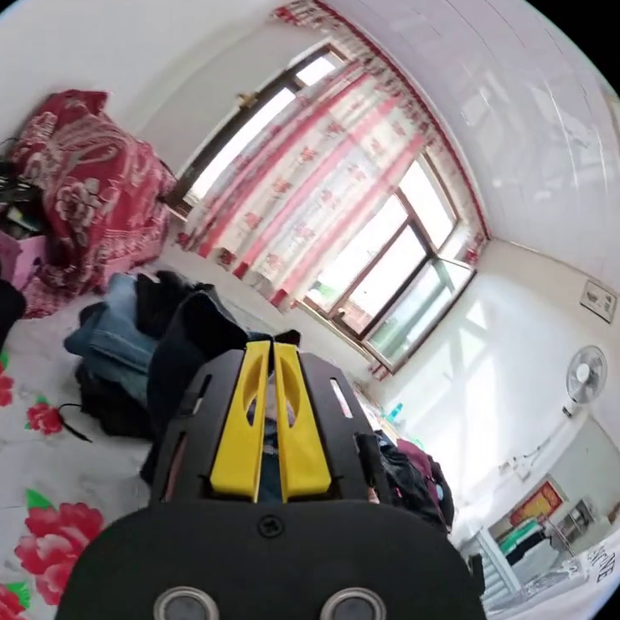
### Tell me the distance from the viewpoint to the spot at column 427, row 380.
A: 4.51 m
B: 2.23 m
C: 9.12 m
B

### How far would I have to move to get from the spot at column 287, row 270 to the spot at column 283, row 283 in a straight line?
A: 0.12 m
B: 0.19 m
A

### Depth estimate for the spot at column 283, row 283, please.
A: 1.88 m
B: 3.63 m
A

### Find the distance between the spot at column 427, row 380 and the spot at column 305, row 255.
A: 14.35 m
B: 3.52 m
C: 7.11 m
D: 1.74 m
D

